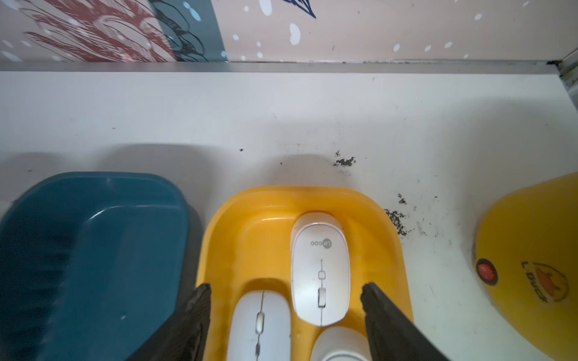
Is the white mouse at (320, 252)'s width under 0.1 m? yes
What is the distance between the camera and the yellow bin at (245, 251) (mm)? around 223 mm
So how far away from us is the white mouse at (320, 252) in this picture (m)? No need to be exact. around 0.20 m
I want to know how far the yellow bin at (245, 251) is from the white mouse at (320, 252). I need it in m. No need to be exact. around 0.08 m
